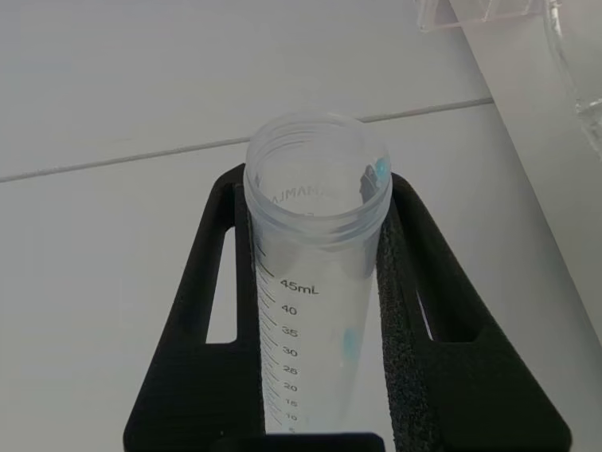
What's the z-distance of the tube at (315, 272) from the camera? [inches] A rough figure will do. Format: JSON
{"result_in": 5}
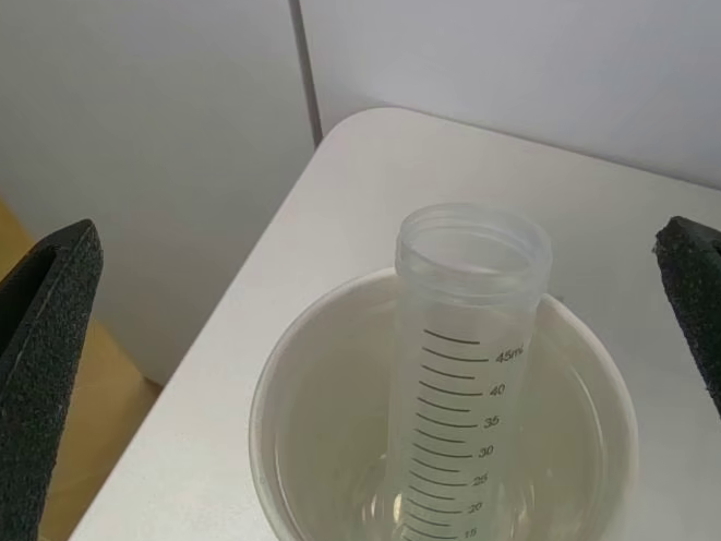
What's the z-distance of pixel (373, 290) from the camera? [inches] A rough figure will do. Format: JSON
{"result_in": 7}
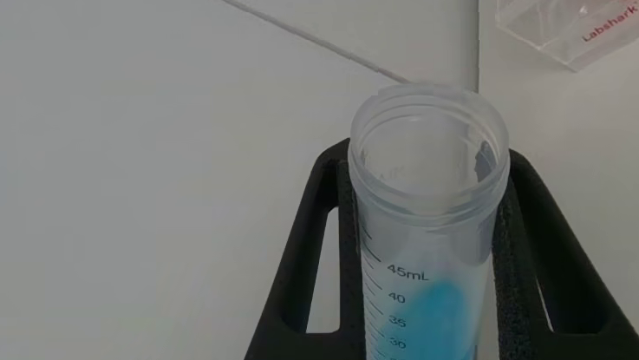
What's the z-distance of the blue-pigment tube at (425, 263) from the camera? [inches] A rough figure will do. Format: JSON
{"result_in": 4}
